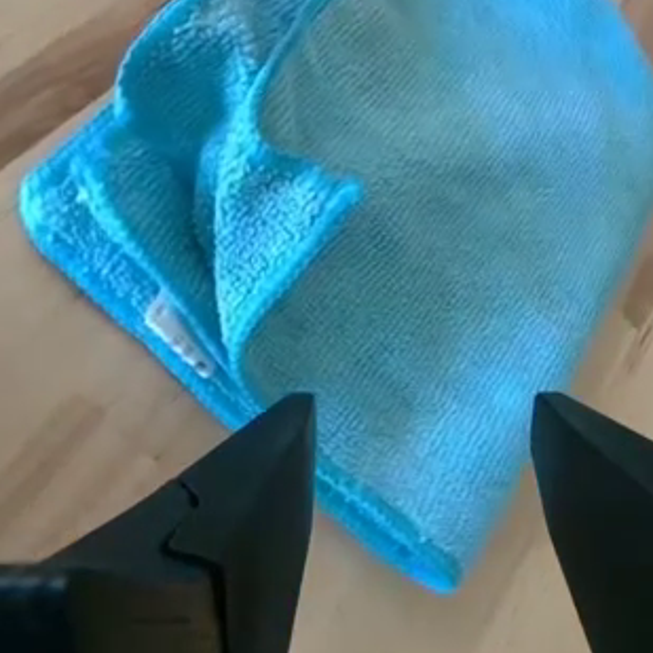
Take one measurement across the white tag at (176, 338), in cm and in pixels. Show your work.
True size: about 2.0 cm
Edge pixels: (150, 305), (206, 376)
Size in the image = sqrt((206 - 150)^2 + (376 - 305)^2) = 90 px
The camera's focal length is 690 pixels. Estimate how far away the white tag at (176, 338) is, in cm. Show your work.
Distance = focal length * true size / size in the image = 690 * 2.0 / 90 = 15.3 cm
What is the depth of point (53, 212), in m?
0.144
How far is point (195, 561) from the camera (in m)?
0.057
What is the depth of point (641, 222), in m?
0.234
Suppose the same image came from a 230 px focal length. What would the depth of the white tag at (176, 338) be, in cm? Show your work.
Distance = focal length * true size / size in the image = 230 * 2.0 / 90 = 5.1 cm
